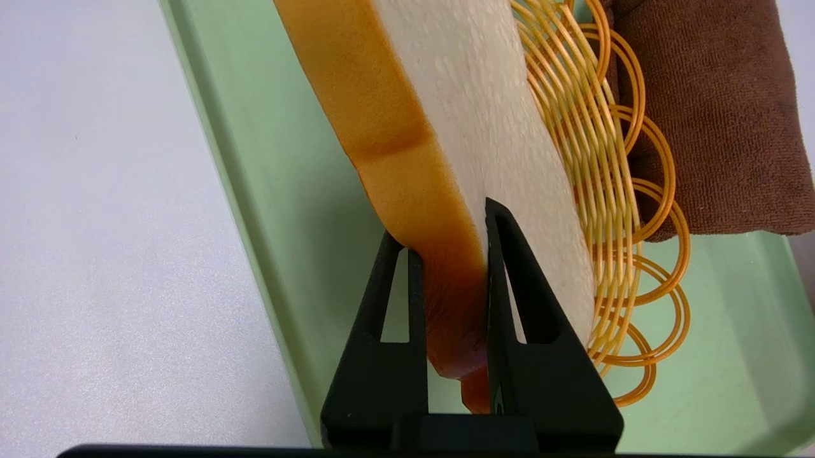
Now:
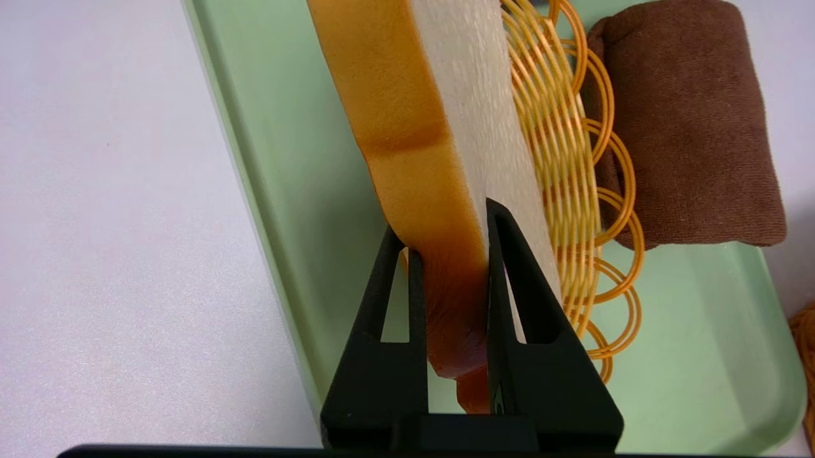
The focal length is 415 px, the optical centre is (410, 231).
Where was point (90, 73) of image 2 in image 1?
[54, 61]
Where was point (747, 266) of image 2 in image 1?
[771, 256]
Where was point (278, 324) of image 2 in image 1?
[264, 327]
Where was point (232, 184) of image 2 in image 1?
[211, 178]
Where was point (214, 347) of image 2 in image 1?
[196, 352]
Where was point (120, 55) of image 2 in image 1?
[86, 40]
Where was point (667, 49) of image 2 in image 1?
[685, 19]
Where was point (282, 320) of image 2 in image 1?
[268, 322]
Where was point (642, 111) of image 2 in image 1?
[656, 88]
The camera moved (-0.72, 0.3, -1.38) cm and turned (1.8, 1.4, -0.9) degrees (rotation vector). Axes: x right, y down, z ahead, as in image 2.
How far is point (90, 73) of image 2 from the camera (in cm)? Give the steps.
Match in image 1: (54, 61)
Lens distortion: small
Without the rotation = (54, 61) rotated by (-1.8, -1.4, 0.9) degrees = (43, 67)
Disparity in x = 43 - 90 = -47 px
Pixels from centre = 43 - 410 = -367 px
Depth = (focal length * move right - pixels from centre * move ahead) / disparity = (415 * (-0.72) - (-367) * (-1.38)) / (-47) = (-298.8 - 506.46) / (-47) = -805.26 / (-47) = 17.1 cm
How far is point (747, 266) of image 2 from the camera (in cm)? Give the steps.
Match in image 1: (771, 256)
Lens distortion: small
Without the rotation = (771, 256) rotated by (-1.8, -1.4, 0.9) degrees = (754, 274)
Disparity in y = 274 - 266 = 8 px, too small to triangulate
Depth ~ 25.5 cm
